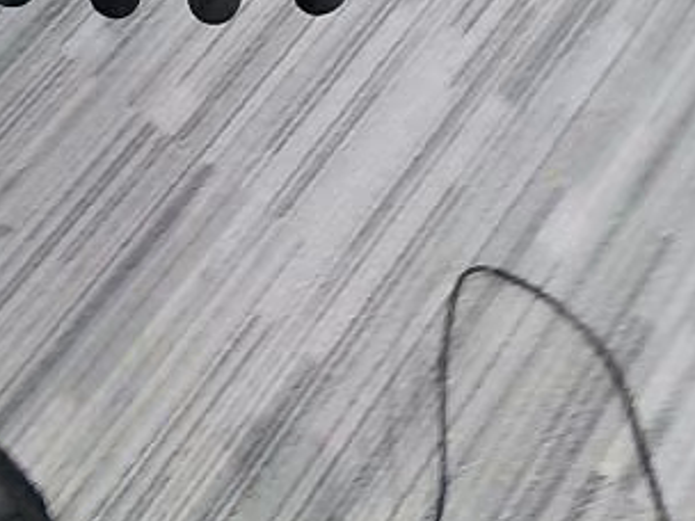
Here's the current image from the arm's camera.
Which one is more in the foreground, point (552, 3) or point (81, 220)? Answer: Point (81, 220) is nearer the lens.
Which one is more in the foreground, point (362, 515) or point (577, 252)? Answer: Point (362, 515) is nearer the lens.
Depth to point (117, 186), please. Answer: About 61.7 centimeters.
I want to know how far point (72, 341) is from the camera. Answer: Approximately 58.3 centimeters.
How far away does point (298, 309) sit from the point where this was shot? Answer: Approximately 64.5 centimeters.
